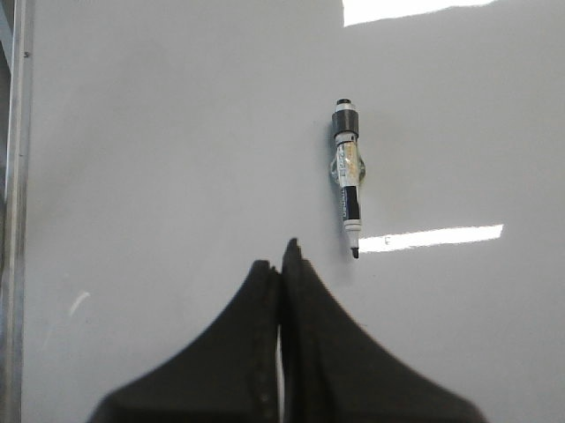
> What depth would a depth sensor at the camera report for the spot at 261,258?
Approximately 37.5 cm
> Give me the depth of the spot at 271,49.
Approximately 41.6 cm
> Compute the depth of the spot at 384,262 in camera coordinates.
Approximately 36.4 cm
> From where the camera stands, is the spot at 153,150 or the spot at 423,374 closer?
The spot at 423,374
